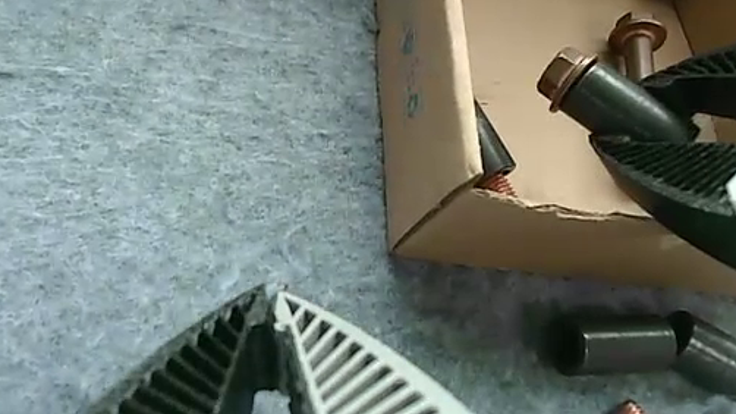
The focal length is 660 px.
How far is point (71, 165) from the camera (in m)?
0.187
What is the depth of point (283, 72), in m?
0.222
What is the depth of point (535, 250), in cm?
19.3
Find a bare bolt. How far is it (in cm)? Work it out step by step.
Position in the image: (637, 35)
Endpoints: (608, 35), (652, 51)
Apparent size = √((652 − 608)² + (51 − 35)²) = 47 px
Actual size ≈ 1.8 cm
Distance = focal length × actual size / apparent size = 660 × 1.8 / 47 = 25.3 cm
